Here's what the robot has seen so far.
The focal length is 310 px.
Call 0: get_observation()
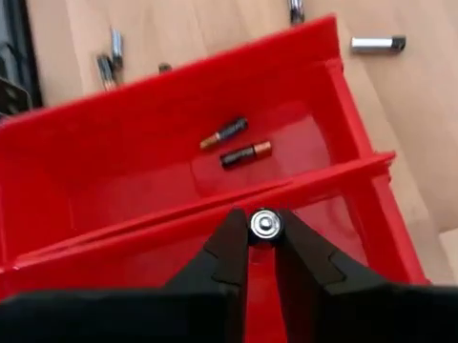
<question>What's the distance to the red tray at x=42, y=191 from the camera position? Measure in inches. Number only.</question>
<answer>11.0</answer>
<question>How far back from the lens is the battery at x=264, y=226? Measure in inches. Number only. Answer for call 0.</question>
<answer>3.7</answer>
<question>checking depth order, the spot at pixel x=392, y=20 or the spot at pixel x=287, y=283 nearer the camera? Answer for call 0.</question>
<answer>spot at pixel x=287, y=283</answer>
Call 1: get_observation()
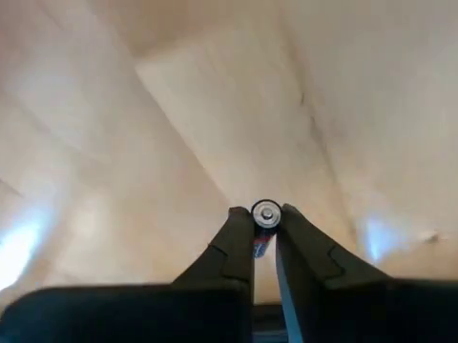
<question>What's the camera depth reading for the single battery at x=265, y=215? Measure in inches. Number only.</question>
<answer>3.8</answer>
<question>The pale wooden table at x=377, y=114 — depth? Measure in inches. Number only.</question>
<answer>3.9</answer>
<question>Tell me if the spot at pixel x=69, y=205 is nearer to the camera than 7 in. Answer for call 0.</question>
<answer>Nope.</answer>
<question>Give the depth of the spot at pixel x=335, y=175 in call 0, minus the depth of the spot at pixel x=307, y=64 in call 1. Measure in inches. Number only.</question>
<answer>3.8</answer>
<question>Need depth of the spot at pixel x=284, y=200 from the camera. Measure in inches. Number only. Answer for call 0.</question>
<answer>8.3</answer>
